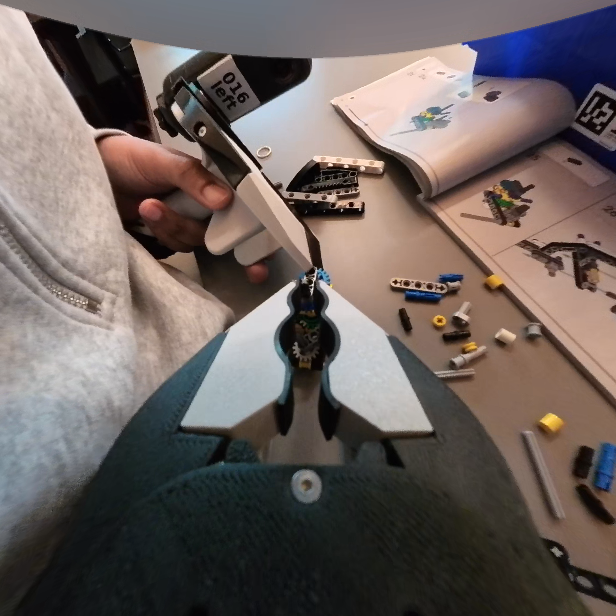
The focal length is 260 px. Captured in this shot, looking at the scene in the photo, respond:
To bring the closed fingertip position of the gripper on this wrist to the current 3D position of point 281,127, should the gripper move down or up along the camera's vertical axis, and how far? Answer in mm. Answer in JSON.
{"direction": "up", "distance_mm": 193}

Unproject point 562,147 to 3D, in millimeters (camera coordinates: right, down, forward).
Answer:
(209, -132, 213)

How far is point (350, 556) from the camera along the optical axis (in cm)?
4.2

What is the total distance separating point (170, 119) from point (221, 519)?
10.20 inches

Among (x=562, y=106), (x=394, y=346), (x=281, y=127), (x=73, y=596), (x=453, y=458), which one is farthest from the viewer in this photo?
(x=281, y=127)

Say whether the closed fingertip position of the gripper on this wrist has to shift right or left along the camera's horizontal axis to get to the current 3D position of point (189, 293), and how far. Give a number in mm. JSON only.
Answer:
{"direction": "left", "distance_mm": 78}

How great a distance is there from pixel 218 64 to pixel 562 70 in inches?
10.09

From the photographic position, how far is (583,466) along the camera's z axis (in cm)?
13.4

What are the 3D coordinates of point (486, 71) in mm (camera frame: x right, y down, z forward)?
(170, -226, 247)

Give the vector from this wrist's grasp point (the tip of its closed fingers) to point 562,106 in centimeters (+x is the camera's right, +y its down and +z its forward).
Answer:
(19.5, -14.0, 4.5)

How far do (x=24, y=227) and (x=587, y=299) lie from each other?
294mm

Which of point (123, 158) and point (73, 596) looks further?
point (123, 158)

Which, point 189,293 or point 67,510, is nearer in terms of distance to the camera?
point 67,510

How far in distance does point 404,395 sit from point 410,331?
0.388ft

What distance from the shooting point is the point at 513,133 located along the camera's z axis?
0.652 ft

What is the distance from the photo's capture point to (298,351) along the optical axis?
0.163 meters

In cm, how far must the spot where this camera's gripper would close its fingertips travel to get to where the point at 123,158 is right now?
15.3

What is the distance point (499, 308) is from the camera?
0.581 feet

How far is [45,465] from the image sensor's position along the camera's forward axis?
76mm

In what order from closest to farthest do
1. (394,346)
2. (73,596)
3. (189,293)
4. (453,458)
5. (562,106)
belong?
1. (73,596)
2. (453,458)
3. (394,346)
4. (189,293)
5. (562,106)

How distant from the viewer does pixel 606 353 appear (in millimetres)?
152

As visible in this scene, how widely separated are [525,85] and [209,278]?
0.307 m

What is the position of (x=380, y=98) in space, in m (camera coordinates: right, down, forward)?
(0.077, -0.223, 0.275)

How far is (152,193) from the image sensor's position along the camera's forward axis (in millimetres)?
190

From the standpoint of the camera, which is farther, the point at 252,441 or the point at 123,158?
the point at 123,158

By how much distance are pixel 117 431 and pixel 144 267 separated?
9.8cm

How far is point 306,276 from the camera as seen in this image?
152mm
